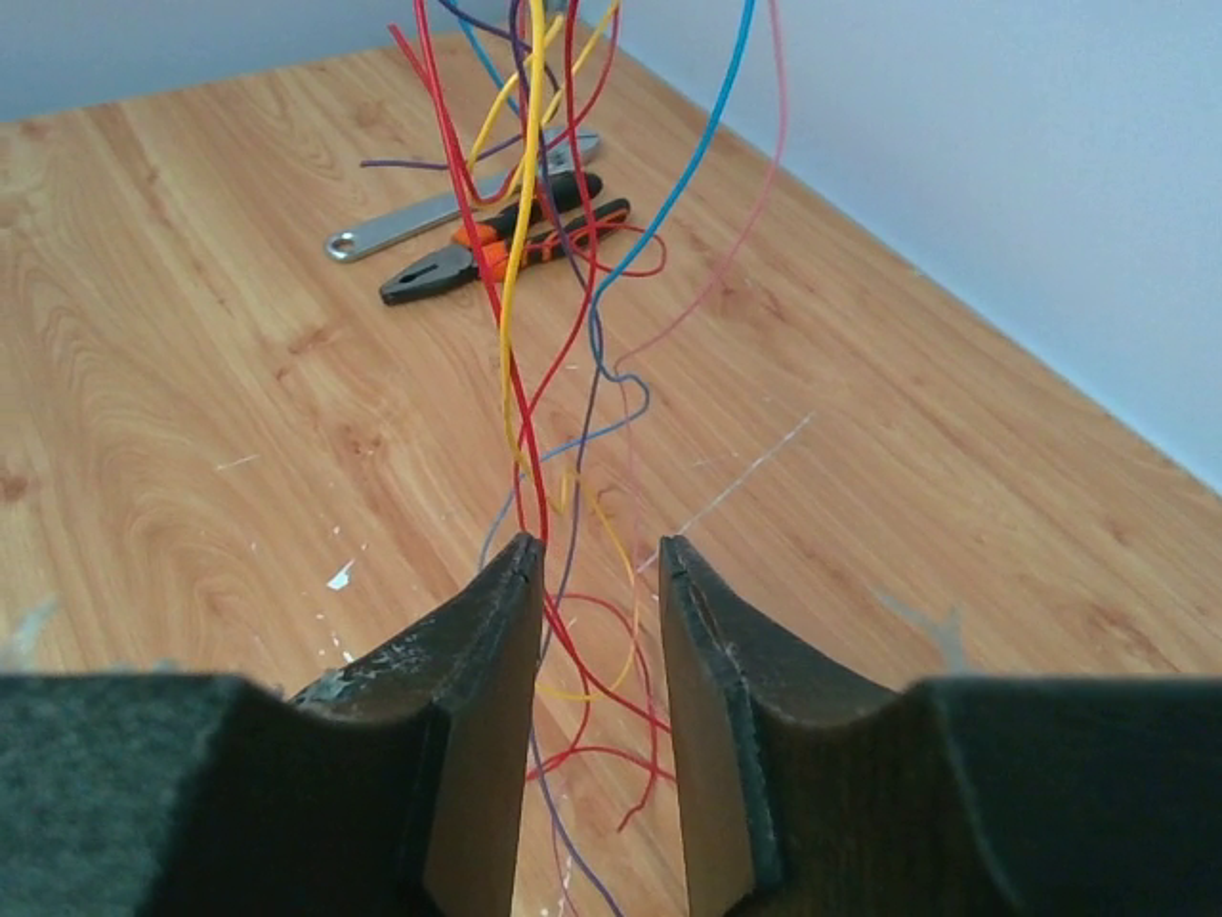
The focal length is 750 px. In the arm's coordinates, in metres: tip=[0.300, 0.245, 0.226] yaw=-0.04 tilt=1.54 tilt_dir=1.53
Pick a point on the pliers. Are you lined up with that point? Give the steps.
Pliers: at (451, 266)
Spot straight below the gripper: (522, 810)
Offset right in the picture ≈ -0.070 m
Offset up in the picture ≈ 0.326 m
Picture right, in the arm's axes = (cos(yaw), sin(yaw)) = (cos(-0.04), sin(-0.04)) = (0.999, -0.040)
Picture up, in the arm's axes = (-sin(yaw), cos(yaw)) = (0.040, 0.999)
Move = offset right × picture right + offset up × picture up = -0.070 × (0.999, -0.040) + 0.326 × (0.040, 0.999) = (-0.057, 0.328) m
New position = tip + move = (0.300, 0.245) + (-0.057, 0.328) = (0.243, 0.573) m
Distance to move = √((-0.057)² + 0.328²) = 0.333 m
Lined up (within 0.02 m)? 0.333 ≥ 0.02, so no
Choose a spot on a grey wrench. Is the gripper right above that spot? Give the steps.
Grey wrench: at (388, 230)
Spot straight below the gripper: (522, 810)
Offset right in the picture ≈ -0.120 m
Offset up in the picture ≈ 0.370 m
Picture right, in the arm's axes = (cos(yaw), sin(yaw)) = (cos(-0.04), sin(-0.04)) = (0.999, -0.040)
Picture up, in the arm's axes = (-sin(yaw), cos(yaw)) = (0.040, 0.999)
Move = offset right × picture right + offset up × picture up = -0.120 × (0.999, -0.040) + 0.370 × (0.040, 0.999) = (-0.105, 0.374) m
New position = tip + move = (0.300, 0.245) + (-0.105, 0.374) = (0.195, 0.619) m
Distance to move = √((-0.105)² + 0.374²) = 0.388 m
Lined up (within 0.02 m)? 0.388 ≥ 0.02, so no
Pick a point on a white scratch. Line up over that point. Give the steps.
White scratch: at (808, 419)
Spot straight below the gripper: (522, 810)
Offset right in the picture ≈ 0.164 m
Offset up in the picture ≈ 0.233 m
Picture right, in the arm's axes = (cos(yaw), sin(yaw)) = (cos(-0.04), sin(-0.04)) = (0.999, -0.040)
Picture up, in the arm's axes = (-sin(yaw), cos(yaw)) = (0.040, 0.999)
Move = offset right × picture right + offset up × picture up = 0.164 × (0.999, -0.040) + 0.233 × (0.040, 0.999) = (0.173, 0.226) m
New position = tip + move = (0.300, 0.245) + (0.173, 0.226) = (0.473, 0.471) m
Distance to move = √(0.173² + 0.226²) = 0.285 m
Already lined up (within 0.02 m)? 0.285 ≥ 0.02, so no
